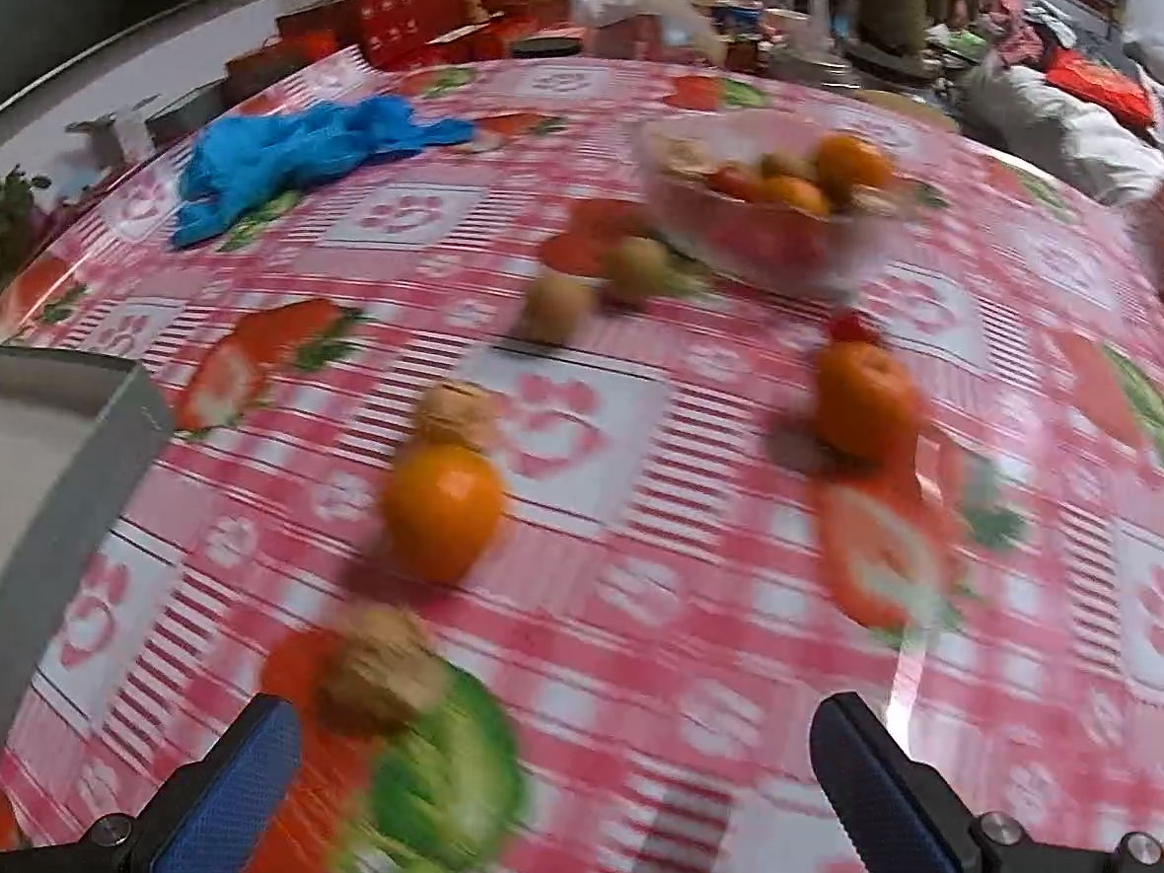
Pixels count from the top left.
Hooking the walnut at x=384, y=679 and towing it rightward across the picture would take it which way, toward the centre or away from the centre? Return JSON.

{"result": "toward the centre"}

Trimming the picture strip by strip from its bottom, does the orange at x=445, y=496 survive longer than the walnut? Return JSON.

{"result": "yes"}

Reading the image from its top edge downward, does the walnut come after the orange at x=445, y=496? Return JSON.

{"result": "yes"}

